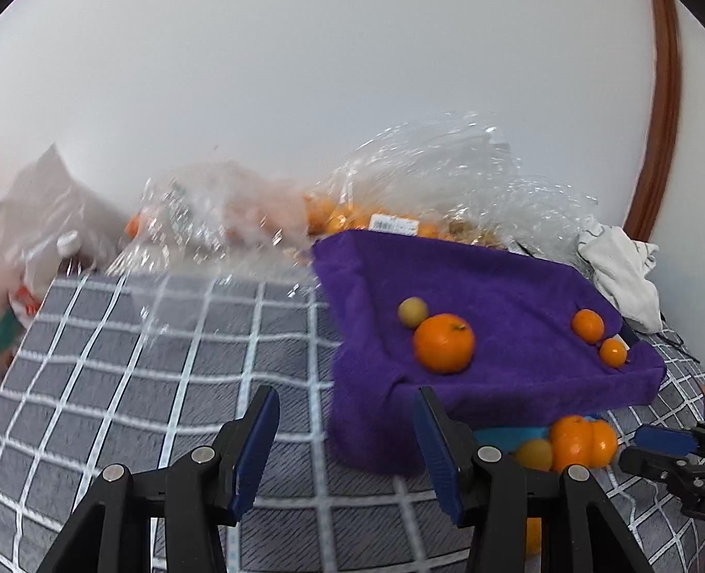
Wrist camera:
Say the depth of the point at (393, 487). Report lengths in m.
About 0.139 metres.
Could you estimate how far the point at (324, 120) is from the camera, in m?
About 0.396 metres.
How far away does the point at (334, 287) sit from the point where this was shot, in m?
About 0.240 metres.
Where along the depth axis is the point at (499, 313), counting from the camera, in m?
About 0.292 metres.
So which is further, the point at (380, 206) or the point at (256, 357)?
The point at (380, 206).
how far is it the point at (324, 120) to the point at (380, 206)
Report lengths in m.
About 0.147 metres.
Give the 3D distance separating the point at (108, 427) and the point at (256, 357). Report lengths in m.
About 0.109 metres.
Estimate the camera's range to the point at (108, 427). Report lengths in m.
About 0.128 metres.
